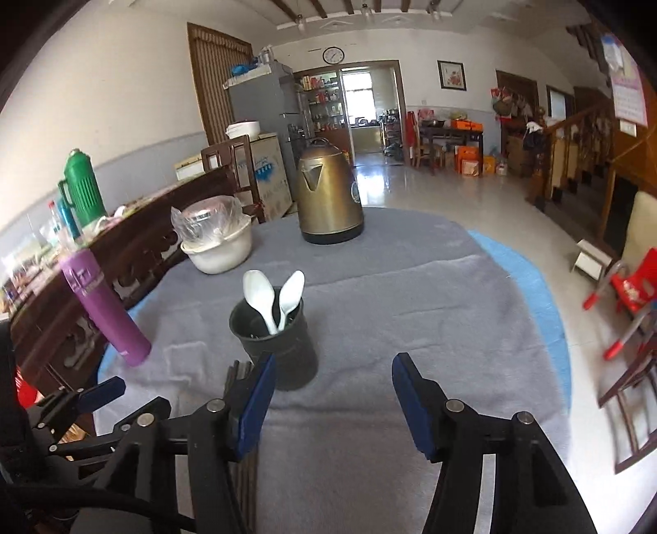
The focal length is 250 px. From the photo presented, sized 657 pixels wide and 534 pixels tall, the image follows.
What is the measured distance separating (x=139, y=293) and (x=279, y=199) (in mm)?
2061

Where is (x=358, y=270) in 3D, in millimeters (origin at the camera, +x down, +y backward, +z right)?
(-33, -452, 47)

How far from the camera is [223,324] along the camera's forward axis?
1.265 feet

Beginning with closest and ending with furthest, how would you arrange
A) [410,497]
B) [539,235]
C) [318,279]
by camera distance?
1. [410,497]
2. [318,279]
3. [539,235]

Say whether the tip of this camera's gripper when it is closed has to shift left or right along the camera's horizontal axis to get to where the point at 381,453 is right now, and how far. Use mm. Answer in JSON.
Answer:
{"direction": "right", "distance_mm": 46}

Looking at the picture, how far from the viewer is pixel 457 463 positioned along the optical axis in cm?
4.9

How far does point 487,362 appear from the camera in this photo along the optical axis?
10.01 inches

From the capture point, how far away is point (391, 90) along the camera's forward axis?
331.6cm

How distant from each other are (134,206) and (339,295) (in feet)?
2.187

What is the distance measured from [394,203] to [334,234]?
2.086 metres

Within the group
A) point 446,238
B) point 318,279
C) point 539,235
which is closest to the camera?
point 318,279

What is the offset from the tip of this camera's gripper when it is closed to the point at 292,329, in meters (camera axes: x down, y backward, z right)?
(0.001, -0.100, -0.037)

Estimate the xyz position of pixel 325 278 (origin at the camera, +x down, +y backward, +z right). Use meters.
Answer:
(-0.019, -0.449, -0.012)

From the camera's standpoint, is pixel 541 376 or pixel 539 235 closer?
pixel 541 376

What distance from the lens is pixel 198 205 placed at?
0.483 meters

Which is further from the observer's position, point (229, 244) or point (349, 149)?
point (349, 149)

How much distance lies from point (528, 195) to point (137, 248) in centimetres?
346.2

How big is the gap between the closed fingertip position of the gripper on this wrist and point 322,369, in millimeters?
176

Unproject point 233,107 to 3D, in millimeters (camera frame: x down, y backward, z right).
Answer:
(-2107, -2203, -1143)

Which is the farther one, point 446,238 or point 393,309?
point 446,238

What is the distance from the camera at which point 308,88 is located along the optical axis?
10.928 feet

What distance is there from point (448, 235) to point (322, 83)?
439.4 centimetres

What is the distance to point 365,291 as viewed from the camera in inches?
15.76

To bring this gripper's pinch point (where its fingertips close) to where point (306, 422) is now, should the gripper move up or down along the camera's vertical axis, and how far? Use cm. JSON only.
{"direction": "down", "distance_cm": 10.4}

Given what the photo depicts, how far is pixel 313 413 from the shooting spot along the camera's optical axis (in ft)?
0.812

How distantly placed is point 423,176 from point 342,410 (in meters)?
3.702

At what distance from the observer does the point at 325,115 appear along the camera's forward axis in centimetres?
363.0
